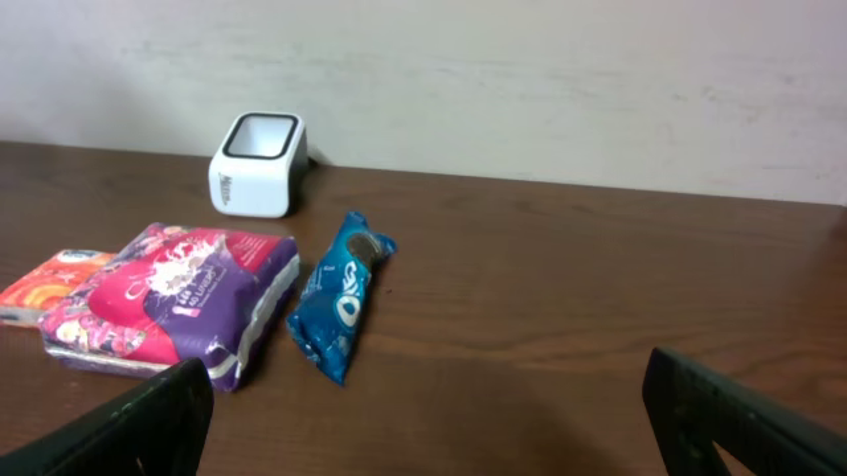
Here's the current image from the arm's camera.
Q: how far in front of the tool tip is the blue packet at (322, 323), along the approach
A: ~0.173 m
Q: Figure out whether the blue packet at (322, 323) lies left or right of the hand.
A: left
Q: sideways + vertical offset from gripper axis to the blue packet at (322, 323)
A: 0.068 m to the left, then 0.107 m down
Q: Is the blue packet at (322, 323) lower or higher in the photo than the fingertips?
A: higher
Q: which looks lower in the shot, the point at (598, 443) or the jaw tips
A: the point at (598, 443)
